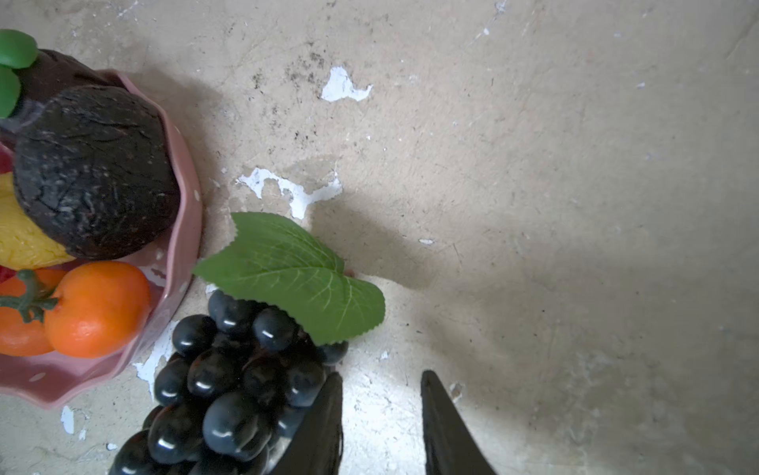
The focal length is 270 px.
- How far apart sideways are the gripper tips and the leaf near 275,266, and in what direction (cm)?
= left by 4.0
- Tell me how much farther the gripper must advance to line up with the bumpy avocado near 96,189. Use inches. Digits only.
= 2.0
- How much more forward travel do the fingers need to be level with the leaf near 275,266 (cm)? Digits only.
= 2.4
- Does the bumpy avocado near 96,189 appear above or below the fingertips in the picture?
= above
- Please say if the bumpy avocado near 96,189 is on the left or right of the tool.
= left
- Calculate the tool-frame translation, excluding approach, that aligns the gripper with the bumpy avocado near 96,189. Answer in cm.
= left by 12.7, then up by 5.3
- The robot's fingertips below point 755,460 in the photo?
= no
